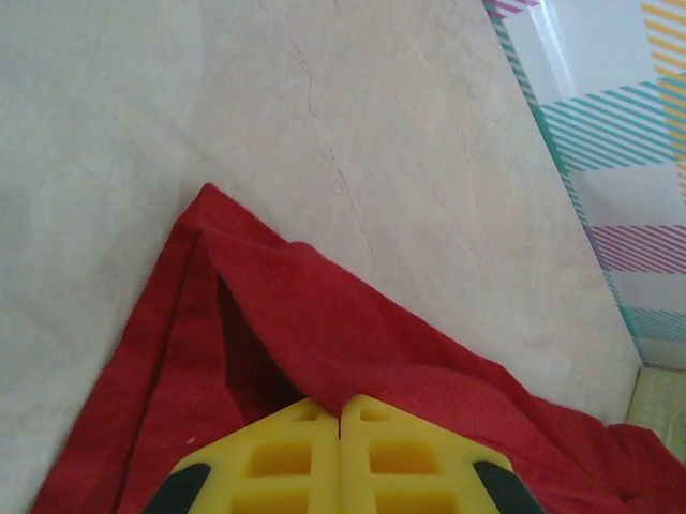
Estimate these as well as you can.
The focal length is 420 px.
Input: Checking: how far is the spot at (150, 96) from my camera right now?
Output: 6.2 inches.
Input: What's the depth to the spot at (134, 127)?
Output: I'd say 6.1 inches.
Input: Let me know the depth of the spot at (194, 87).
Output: Depth: 6.6 inches.
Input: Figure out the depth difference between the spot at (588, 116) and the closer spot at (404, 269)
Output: Looks like 4.1 inches.
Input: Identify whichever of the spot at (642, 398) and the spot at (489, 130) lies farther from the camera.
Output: That would be the spot at (642, 398).
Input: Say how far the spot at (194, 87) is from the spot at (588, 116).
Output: Just about 13.4 inches.
